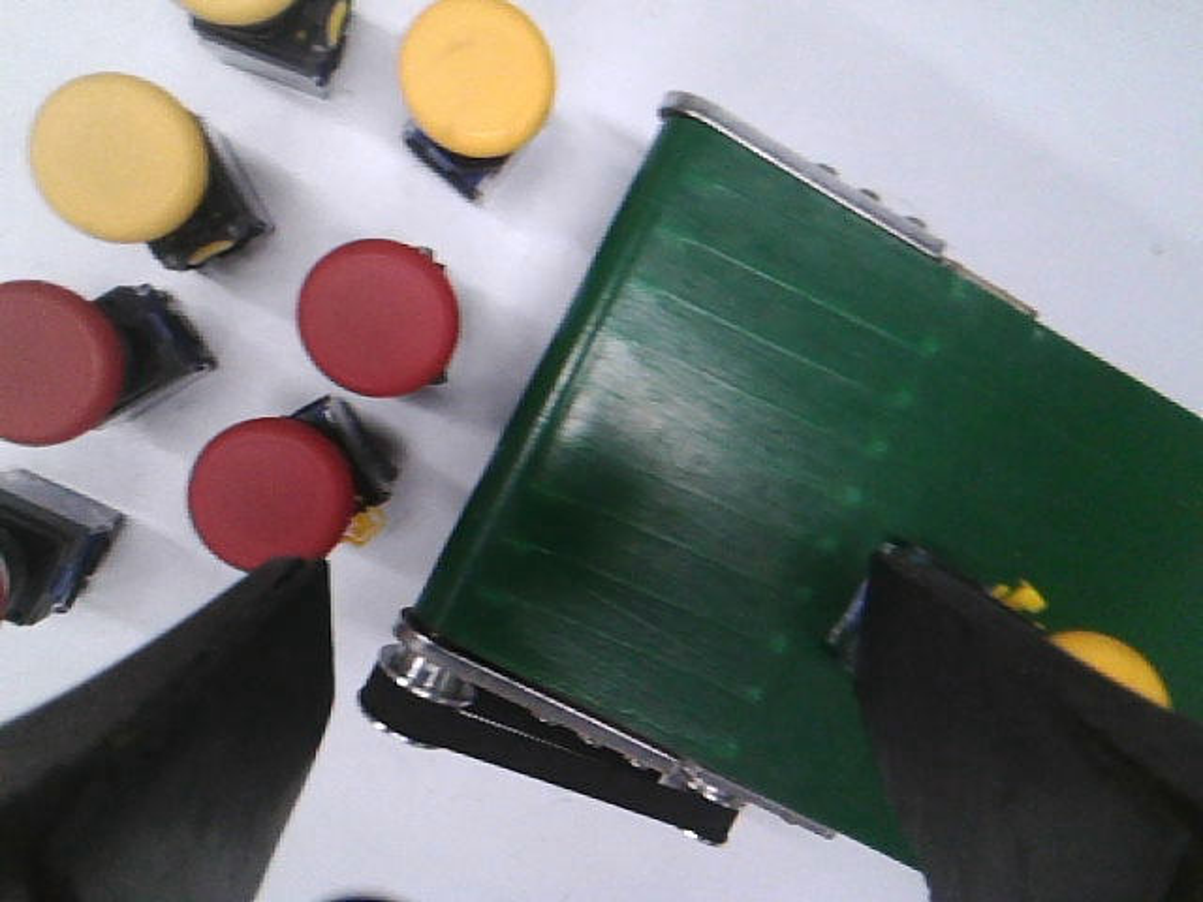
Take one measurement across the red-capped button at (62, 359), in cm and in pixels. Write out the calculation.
Real size ≈ 3.5 cm
Opposite edges: (62, 288), (62, 440)
Size in pixels = 440 - 288 = 152 px
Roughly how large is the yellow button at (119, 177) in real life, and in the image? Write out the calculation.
Real size ≈ 3.8 cm
Opposite edges: (119, 74), (119, 241)
Size in pixels = 241 - 74 = 167 px
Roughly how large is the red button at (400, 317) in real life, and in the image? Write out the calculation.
Real size ≈ 3.8 cm
Opposite edges: (297, 317), (457, 317)
Size in pixels = 457 - 297 = 160 px
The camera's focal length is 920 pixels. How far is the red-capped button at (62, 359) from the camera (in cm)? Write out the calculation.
Depth = focal length · real size / size in pixels = 920 · 3.5 / 152 = 21.2 cm
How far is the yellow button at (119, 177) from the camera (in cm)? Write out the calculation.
Depth = focal length · real size / size in pixels = 920 · 3.8 / 167 = 20.9 cm
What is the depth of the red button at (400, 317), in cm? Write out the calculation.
Depth = focal length · real size / size in pixels = 920 · 3.8 / 160 = 21.9 cm
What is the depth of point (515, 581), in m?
0.24
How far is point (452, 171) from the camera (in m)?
0.27
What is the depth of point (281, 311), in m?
0.29
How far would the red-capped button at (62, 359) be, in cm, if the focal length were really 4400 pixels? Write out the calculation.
Depth = focal length · real size / size in pixels = 4400 · 3.5 / 152 = 101.3 cm
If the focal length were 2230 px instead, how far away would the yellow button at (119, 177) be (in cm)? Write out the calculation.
Depth = focal length · real size / size in pixels = 2230 · 3.8 / 167 = 50.7 cm
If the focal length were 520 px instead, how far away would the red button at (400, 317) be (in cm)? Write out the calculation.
Depth = focal length · real size / size in pixels = 520 · 3.8 / 160 = 12.3 cm
